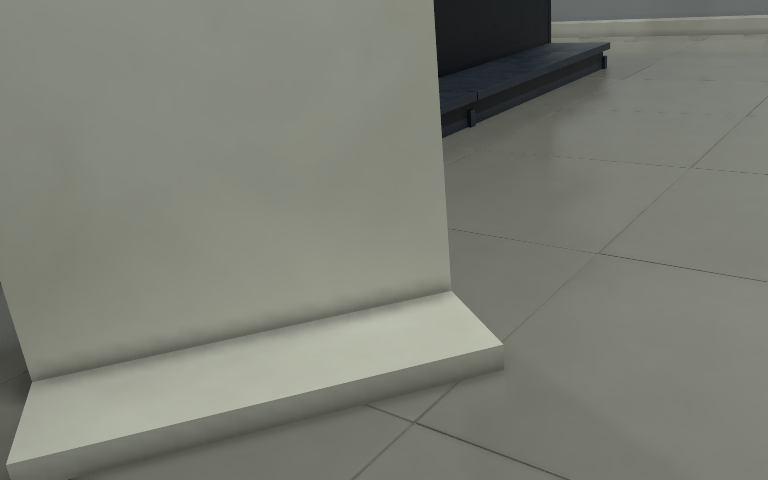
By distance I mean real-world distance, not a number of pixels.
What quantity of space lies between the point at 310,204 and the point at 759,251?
2.690 ft

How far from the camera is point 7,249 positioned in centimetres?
92.2

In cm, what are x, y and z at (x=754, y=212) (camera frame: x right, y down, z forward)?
(75.6, -5.6, 144.4)

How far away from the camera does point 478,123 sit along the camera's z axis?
2.44m

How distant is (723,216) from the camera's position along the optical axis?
1.44 meters

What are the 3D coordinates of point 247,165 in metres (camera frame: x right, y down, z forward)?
(-0.189, -0.103, 0.978)

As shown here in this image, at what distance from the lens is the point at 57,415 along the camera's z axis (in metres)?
0.90

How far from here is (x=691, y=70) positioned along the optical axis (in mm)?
3029

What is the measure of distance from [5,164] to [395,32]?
21.07 inches

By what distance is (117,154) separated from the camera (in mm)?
924

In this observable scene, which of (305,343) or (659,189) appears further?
(659,189)

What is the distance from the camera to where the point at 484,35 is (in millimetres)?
2907

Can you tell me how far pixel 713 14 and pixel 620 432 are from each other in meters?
3.84

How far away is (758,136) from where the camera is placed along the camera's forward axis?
1.97 meters

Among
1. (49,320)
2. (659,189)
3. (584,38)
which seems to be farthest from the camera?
(584,38)

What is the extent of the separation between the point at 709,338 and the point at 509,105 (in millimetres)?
1725

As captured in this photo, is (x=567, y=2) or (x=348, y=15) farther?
(x=567, y=2)

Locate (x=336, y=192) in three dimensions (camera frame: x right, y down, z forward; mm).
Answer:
(-69, -69, 1028)

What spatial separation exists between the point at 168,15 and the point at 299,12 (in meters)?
0.17

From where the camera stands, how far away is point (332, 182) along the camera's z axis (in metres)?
1.02

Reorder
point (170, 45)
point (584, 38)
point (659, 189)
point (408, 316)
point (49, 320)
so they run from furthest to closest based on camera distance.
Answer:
point (584, 38)
point (659, 189)
point (408, 316)
point (49, 320)
point (170, 45)

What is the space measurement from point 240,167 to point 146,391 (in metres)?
0.33

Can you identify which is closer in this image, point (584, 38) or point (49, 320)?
point (49, 320)
